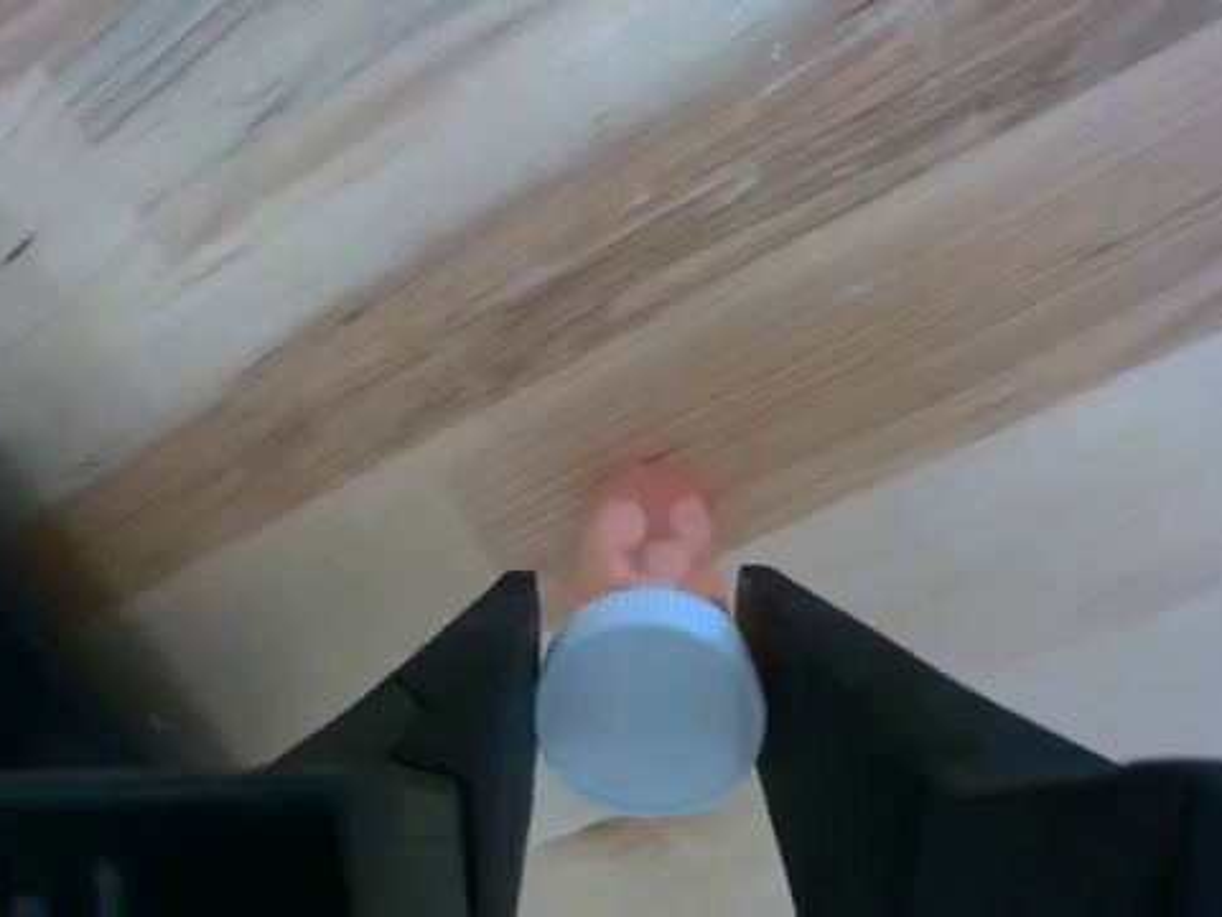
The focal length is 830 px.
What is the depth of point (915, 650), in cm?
15.1
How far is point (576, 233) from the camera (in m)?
0.135
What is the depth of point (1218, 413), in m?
0.132
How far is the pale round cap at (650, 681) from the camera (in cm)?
9.1
